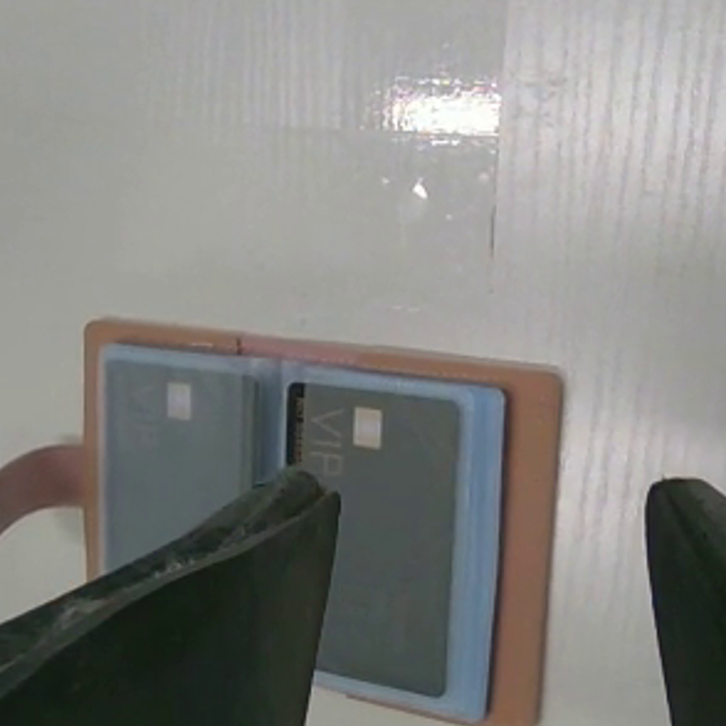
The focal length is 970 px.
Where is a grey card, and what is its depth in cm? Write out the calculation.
Location: (379, 445)
Edges: (362, 679), (376, 391)
Size in the image = sqrt((376 - 362)^2 + (679 - 391)^2) = 288 px
Real size: about 8.5 cm
Distance = focal length * real size / size in the image = 970 * 8.5 / 288 = 28.6 cm
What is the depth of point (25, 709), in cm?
5.8
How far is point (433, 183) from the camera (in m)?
0.267
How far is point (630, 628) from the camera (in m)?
0.262
